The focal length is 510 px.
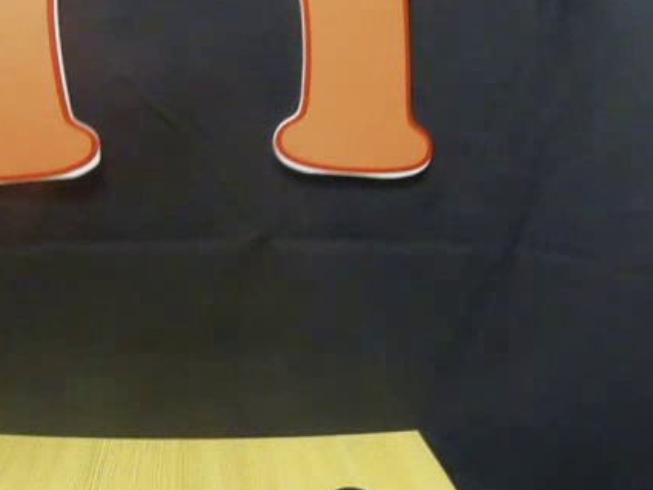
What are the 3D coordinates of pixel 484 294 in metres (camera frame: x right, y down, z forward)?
(0.195, 0.054, 0.576)

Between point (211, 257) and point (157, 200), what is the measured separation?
0.265ft

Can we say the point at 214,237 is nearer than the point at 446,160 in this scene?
Yes

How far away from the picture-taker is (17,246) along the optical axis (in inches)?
15.69

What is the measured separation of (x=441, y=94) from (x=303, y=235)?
22.7 centimetres

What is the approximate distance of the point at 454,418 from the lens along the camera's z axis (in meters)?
0.638

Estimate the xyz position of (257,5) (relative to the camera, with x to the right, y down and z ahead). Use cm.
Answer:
(-3.4, -24.8, 40.3)

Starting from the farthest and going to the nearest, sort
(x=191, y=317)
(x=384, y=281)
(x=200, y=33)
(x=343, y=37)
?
(x=384, y=281) → (x=191, y=317) → (x=343, y=37) → (x=200, y=33)

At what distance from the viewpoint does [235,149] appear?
0.437 meters

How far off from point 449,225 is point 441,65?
18.9cm

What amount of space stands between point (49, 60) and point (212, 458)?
20.36 inches

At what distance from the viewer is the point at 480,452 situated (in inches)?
26.28

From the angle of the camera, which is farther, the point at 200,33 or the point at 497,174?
the point at 497,174

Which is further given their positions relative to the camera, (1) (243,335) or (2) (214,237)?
(1) (243,335)

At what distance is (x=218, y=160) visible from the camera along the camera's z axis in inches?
17.14

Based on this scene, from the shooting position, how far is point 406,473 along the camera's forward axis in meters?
0.548

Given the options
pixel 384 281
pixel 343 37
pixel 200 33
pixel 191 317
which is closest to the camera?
pixel 200 33

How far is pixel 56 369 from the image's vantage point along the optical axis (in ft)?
1.505

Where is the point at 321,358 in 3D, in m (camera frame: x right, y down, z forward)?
(-0.002, 0.142, 0.545)

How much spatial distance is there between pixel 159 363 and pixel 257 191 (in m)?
0.233

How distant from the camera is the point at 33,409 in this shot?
1.541 feet

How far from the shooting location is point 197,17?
390 mm

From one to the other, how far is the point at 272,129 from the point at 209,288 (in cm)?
18.5
